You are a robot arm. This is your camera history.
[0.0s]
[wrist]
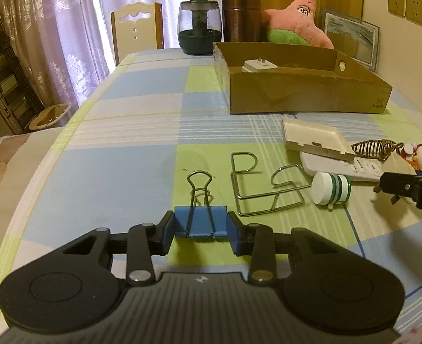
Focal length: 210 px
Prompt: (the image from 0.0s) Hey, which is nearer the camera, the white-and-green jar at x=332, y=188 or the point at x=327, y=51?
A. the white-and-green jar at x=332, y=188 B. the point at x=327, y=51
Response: A

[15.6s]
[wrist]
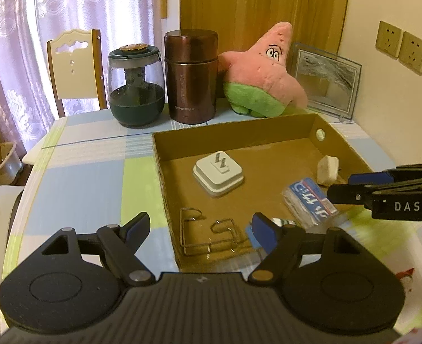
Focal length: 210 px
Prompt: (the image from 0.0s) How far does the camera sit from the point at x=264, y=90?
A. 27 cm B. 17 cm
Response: A

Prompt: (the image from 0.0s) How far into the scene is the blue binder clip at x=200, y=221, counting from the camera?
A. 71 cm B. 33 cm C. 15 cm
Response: C

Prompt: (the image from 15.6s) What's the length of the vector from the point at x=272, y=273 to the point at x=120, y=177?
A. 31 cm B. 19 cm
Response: A

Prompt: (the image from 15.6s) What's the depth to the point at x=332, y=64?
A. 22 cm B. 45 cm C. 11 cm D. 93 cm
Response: B

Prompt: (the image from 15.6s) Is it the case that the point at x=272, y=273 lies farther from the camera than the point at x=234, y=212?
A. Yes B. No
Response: B

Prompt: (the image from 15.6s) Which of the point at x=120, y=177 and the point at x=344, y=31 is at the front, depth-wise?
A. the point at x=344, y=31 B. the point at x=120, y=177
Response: B

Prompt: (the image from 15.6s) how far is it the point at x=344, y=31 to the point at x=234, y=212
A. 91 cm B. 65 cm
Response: B

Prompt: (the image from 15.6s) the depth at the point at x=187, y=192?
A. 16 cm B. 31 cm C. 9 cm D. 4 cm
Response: B

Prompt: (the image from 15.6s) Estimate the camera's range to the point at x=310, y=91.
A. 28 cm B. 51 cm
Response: B

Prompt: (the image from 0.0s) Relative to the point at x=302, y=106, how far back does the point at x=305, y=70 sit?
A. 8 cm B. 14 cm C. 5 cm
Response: B

